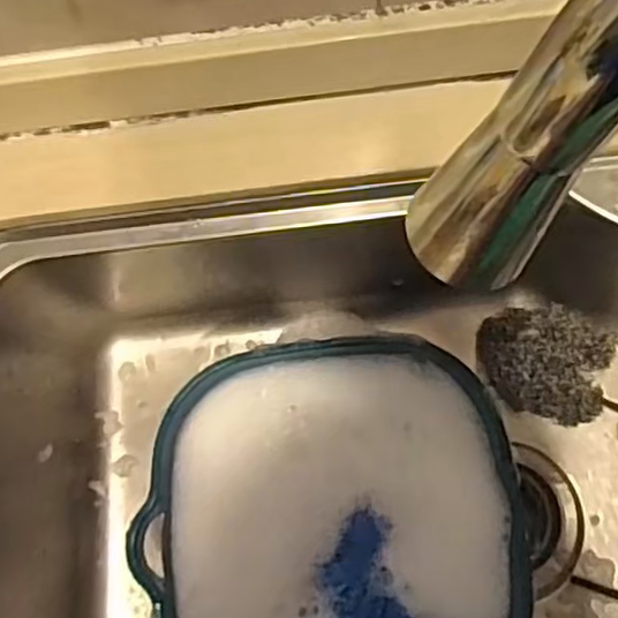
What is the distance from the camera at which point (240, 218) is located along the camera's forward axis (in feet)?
1.684

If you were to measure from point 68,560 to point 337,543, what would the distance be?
213 millimetres

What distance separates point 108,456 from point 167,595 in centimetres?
14.2

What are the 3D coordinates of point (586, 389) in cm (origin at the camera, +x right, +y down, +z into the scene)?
(22.3, 6.4, 60.9)

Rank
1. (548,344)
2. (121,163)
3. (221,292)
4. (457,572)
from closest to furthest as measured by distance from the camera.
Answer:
1. (121,163)
2. (457,572)
3. (548,344)
4. (221,292)

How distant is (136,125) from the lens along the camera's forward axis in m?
0.497

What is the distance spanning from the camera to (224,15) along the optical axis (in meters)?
0.426

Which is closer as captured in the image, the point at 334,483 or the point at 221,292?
the point at 334,483

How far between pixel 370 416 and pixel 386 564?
102mm

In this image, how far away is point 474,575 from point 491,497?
0.175ft

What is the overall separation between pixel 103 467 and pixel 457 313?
0.319 meters

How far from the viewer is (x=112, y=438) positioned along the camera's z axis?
0.649 m

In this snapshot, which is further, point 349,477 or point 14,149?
point 349,477

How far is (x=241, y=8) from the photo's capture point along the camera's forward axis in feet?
1.386

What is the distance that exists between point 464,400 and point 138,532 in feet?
0.799

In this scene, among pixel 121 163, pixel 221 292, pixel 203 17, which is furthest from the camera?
pixel 221 292

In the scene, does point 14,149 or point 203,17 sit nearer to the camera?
point 203,17

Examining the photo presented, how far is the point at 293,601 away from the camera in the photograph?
0.560 m

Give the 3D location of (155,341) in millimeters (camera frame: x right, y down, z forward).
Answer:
(-131, 26, 670)

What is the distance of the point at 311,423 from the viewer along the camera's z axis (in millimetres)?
579

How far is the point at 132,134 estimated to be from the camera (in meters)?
0.497

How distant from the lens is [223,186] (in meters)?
0.499

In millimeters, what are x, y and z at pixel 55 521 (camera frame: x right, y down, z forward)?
(-193, 161, 623)
